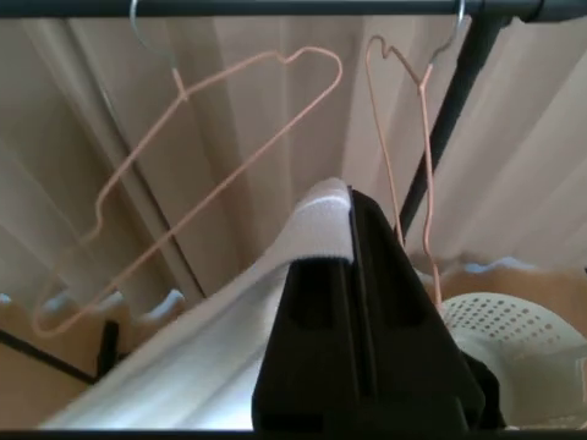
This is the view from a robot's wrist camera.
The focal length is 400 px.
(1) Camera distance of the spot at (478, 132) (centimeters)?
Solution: I'd estimate 78.2 centimeters.
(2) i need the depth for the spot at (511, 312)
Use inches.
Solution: Somewhere near 42.3 inches.
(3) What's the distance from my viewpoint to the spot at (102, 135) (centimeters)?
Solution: It's about 69.8 centimeters away.
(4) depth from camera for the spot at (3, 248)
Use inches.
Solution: Around 42.1 inches.
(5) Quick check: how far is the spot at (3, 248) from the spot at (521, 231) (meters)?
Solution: Roughly 1.451 meters.
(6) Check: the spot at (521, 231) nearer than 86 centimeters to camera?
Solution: No
